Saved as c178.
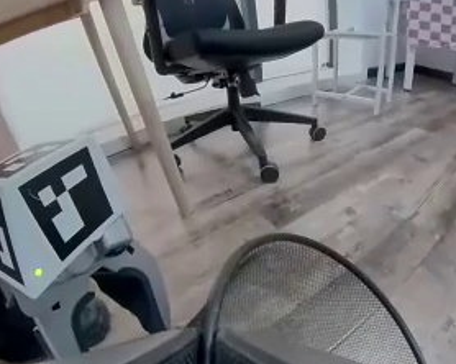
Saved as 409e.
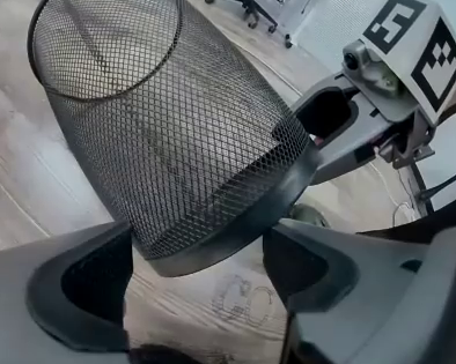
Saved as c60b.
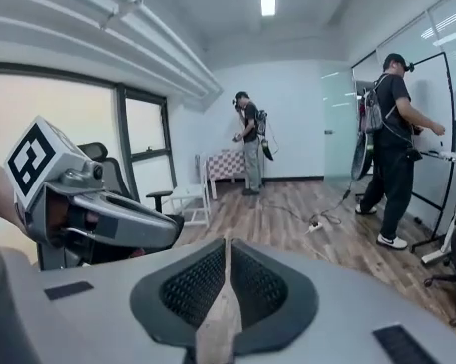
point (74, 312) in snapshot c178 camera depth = 14.2 centimeters
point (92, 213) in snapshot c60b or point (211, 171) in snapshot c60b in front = point (92, 213) in snapshot c60b
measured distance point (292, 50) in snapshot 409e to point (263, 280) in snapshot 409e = 149.0 centimeters
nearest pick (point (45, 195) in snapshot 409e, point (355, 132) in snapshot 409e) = point (355, 132) in snapshot 409e
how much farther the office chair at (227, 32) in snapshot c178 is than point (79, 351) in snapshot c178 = 49.1 centimeters
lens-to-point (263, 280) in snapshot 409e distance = 28.8 centimeters
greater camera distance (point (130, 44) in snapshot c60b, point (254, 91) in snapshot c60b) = point (254, 91) in snapshot c60b
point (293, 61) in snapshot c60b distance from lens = 227.0 centimeters
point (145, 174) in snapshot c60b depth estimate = 194.6 centimeters
